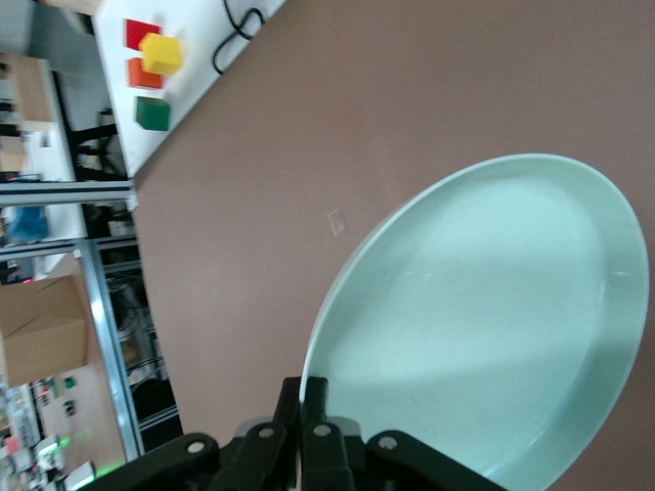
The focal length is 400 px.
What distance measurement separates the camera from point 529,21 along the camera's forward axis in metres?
0.295

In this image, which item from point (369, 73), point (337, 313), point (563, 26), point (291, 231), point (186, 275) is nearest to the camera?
point (337, 313)

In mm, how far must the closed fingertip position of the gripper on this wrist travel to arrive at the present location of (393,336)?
45

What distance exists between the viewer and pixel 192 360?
2.739 feet

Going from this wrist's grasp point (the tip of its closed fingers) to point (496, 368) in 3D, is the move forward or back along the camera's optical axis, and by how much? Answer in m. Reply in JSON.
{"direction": "forward", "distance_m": 0.026}

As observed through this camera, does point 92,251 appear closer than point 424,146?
No

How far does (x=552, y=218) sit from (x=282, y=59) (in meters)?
0.421

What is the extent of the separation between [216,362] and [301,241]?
37.3cm

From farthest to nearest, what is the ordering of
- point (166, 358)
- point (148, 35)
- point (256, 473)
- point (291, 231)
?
point (166, 358), point (148, 35), point (291, 231), point (256, 473)

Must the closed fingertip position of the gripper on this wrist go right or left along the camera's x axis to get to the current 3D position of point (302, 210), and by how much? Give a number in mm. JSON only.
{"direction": "left", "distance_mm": 26}

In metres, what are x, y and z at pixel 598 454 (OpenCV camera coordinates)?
(0.210, 0.161, 0.309)

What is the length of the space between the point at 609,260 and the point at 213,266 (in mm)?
620

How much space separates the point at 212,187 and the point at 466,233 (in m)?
0.567

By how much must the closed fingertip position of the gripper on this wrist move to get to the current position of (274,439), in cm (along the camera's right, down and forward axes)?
(-0.6, -0.7, -5.0)

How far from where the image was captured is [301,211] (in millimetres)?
512

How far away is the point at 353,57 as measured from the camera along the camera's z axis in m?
0.414

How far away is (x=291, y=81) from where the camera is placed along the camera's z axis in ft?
1.598

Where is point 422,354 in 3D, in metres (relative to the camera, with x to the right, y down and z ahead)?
(0.041, 0.047, 0.177)

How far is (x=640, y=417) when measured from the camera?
28.6 cm

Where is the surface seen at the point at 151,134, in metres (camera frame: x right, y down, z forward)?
(-0.361, -0.233, 0.796)

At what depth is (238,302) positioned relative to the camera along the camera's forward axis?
2.170ft

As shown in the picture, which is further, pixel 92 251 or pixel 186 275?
pixel 92 251

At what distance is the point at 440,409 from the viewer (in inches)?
7.37

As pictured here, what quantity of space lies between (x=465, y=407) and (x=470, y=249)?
81 millimetres

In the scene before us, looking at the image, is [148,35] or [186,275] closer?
[148,35]

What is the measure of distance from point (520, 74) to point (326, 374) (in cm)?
28.0

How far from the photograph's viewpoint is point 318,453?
103 millimetres
